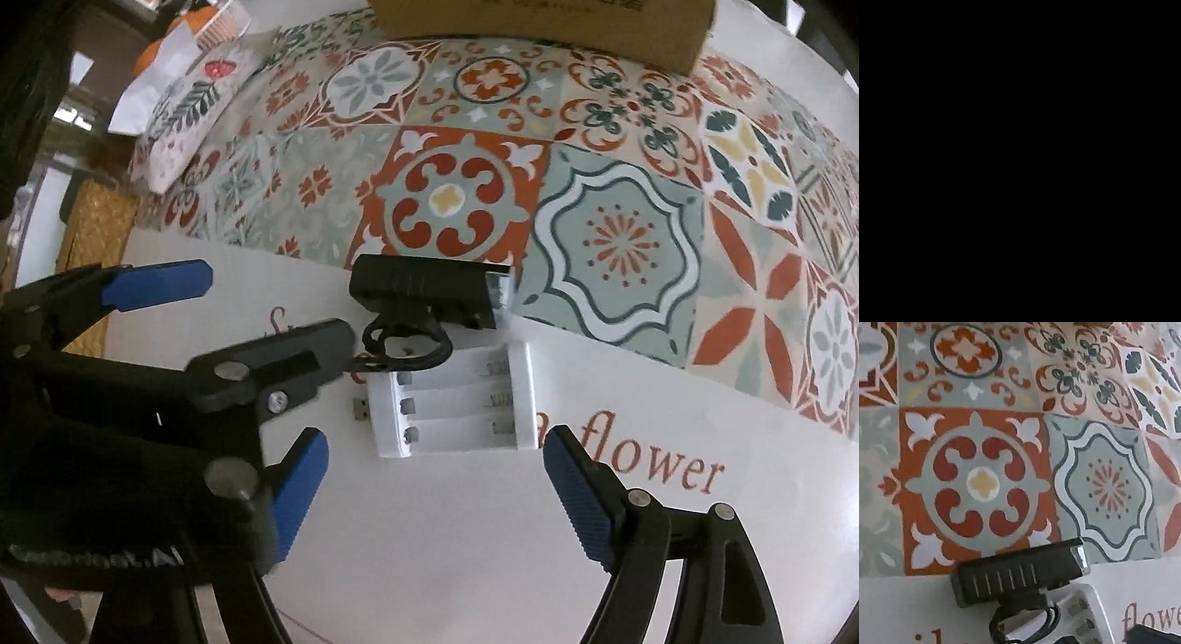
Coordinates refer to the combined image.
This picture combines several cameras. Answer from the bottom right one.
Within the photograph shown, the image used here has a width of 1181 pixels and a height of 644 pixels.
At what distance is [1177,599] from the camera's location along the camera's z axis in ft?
0.739

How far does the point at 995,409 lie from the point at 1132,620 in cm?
17.1

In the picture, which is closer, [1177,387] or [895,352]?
[895,352]

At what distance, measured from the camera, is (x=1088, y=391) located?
0.241 m

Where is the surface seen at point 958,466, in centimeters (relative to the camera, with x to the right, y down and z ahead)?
(-3.6, -1.0, 18.2)

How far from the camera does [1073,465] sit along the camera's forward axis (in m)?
0.213

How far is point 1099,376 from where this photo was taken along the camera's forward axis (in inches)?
9.90

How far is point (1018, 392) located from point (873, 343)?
0.104 metres

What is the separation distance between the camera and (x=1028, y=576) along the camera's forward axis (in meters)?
0.149

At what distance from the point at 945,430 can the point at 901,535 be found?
69 millimetres

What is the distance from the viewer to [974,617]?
0.529ft

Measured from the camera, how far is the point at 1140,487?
9.18 inches

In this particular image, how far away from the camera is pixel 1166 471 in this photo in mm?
252

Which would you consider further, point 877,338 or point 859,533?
point 877,338

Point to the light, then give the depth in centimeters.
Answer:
[1019,579], 14.6 centimeters

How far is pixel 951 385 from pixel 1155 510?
17.4 cm

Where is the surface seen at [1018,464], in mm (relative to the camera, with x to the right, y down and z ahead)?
(-1, -11, 197)

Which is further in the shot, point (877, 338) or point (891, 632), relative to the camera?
point (877, 338)
